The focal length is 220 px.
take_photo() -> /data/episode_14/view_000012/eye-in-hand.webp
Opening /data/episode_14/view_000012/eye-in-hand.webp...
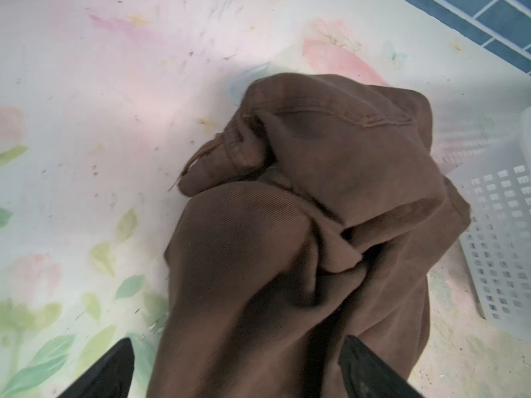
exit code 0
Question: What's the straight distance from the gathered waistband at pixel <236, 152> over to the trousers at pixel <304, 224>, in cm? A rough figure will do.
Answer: 7

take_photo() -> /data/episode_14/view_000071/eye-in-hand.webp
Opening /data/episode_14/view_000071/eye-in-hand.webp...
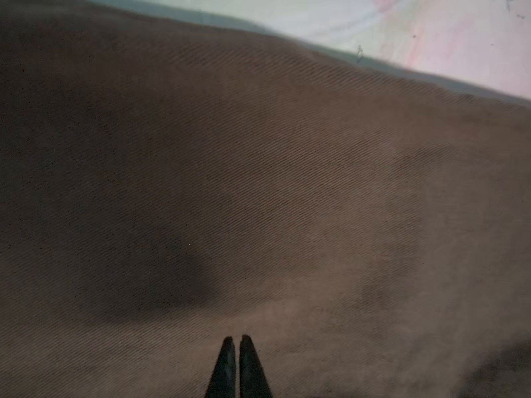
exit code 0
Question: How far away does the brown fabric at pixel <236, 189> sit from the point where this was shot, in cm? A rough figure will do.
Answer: 11

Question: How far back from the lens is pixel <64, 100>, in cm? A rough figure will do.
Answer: 9

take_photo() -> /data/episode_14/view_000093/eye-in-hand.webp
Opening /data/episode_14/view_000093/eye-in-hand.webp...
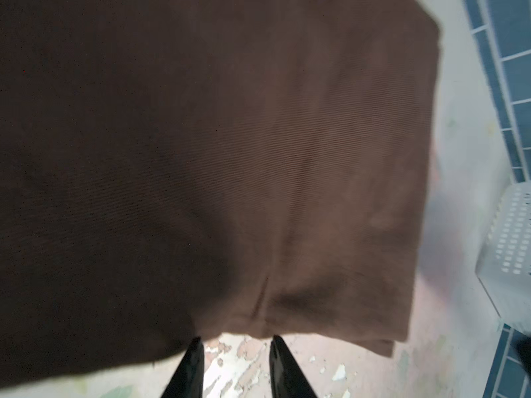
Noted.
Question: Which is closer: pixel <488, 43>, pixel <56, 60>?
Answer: pixel <56, 60>

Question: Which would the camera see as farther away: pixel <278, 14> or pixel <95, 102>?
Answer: pixel <278, 14>

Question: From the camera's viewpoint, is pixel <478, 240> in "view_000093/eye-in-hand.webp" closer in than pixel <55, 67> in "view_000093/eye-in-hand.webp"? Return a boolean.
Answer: false

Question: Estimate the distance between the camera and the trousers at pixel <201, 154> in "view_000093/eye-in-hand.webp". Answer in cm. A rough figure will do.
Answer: 11

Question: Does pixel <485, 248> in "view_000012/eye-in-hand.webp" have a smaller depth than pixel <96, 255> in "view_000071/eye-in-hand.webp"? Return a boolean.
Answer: false

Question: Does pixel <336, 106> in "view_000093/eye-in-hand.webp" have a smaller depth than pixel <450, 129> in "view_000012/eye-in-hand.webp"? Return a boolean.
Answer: true

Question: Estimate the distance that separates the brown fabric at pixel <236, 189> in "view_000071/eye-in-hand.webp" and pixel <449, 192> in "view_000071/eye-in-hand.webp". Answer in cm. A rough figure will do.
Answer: 13

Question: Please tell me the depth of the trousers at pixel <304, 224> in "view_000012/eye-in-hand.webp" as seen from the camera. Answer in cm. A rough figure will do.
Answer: 16

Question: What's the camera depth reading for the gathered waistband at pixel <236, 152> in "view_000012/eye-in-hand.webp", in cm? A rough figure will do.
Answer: 18

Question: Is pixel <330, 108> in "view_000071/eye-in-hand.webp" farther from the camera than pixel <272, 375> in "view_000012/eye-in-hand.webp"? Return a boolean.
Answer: false

